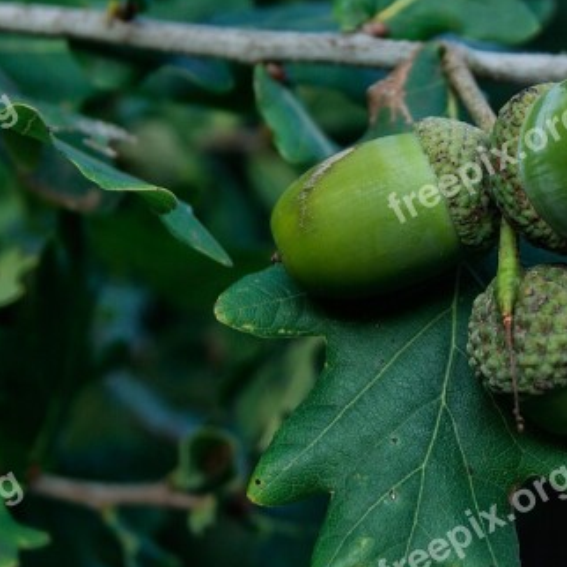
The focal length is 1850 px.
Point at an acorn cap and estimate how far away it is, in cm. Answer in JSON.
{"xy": [513, 176], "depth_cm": 19.4}
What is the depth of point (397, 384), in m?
0.20
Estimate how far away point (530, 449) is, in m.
0.20
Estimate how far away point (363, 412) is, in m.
0.20
